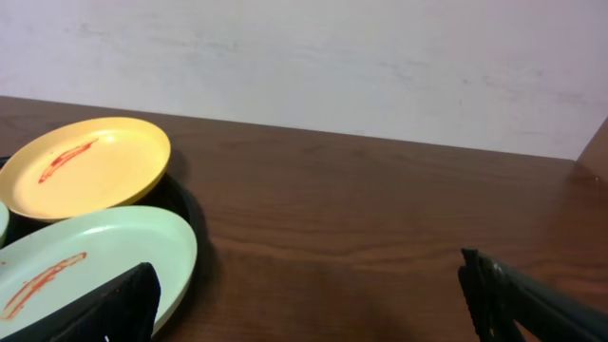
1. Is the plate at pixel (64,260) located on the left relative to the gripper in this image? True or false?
True.
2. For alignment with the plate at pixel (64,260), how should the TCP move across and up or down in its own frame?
8.5 inches left, then 4.7 inches down.
